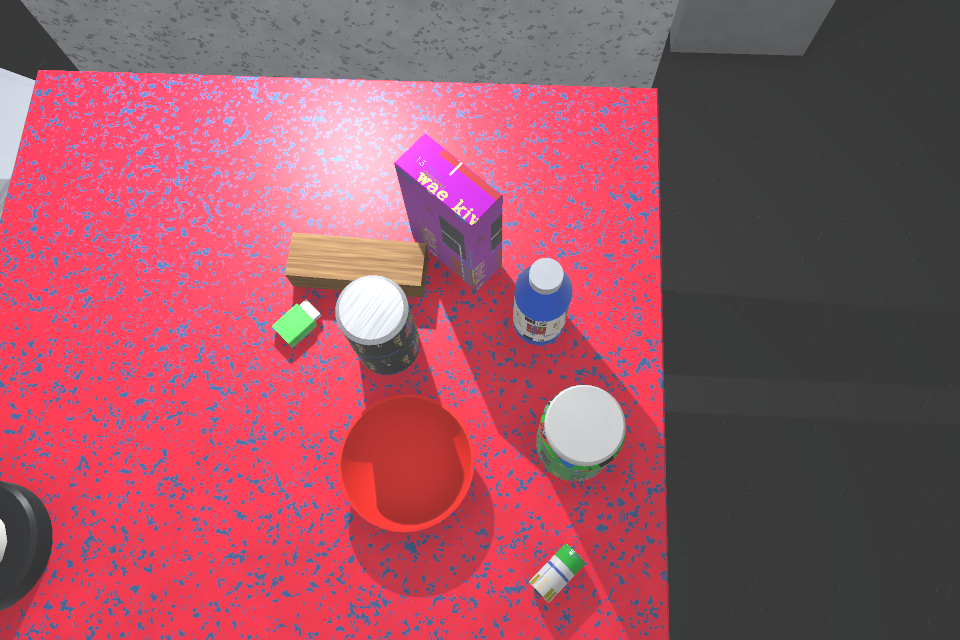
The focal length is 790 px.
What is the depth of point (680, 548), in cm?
159.6
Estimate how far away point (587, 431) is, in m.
0.680
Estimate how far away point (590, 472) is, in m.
0.708
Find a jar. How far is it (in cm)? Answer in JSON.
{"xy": [580, 432], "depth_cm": 68.0}
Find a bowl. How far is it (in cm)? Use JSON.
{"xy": [406, 463], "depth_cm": 78.5}
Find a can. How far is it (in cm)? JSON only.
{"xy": [378, 324], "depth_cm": 70.5}
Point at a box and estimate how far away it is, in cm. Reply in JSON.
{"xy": [452, 211], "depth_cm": 68.9}
